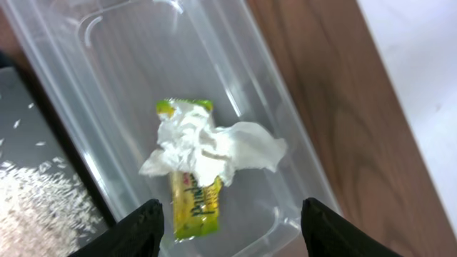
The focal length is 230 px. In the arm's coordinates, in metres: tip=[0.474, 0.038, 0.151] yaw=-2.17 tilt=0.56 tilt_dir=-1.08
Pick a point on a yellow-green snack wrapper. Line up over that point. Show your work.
Yellow-green snack wrapper: pixel (196, 200)
Spot straight below the gripper: (191, 170)
Offset right in the picture ≈ 0.006 m
Offset up in the picture ≈ -0.031 m
Picture right, in the arm's axes = (cos(yaw), sin(yaw)) = (cos(-2.17), sin(-2.17)) = (-0.564, -0.826)
Picture up, in the arm's axes = (-sin(yaw), cos(yaw)) = (0.826, -0.564)
Move = offset right * picture right + offset up * picture up = 0.006 * (-0.564, -0.826) + (-0.031) * (0.826, -0.564) = (-0.029, 0.013) m
Target = tip + move = (0.474, 0.038) + (-0.029, 0.013) = (0.445, 0.051) m
Length of the move = sqrt((-0.029)^2 + 0.013^2) = 0.032 m
Lined up already (within 0.02 m)? 0.032 >= 0.02, so no
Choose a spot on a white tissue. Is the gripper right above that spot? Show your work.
White tissue: pixel (207, 150)
Spot straight below the gripper: (191, 170)
Offset right in the picture ≈ 0.013 m
Offset up in the picture ≈ 0.018 m
Picture right, in the arm's axes = (cos(yaw), sin(yaw)) = (cos(-2.17), sin(-2.17)) = (-0.564, -0.826)
Picture up, in the arm's axes = (-sin(yaw), cos(yaw)) = (0.826, -0.564)
Move = offset right * picture right + offset up * picture up = 0.013 * (-0.564, -0.826) + 0.018 * (0.826, -0.564) = (0.008, -0.021) m
Target = tip + move = (0.474, 0.038) + (0.008, -0.021) = (0.482, 0.017) m
Length of the move = sqrt(0.008^2 + (-0.021)^2) = 0.022 m
Lined up (within 0.02 m)? 0.022 >= 0.02, so no
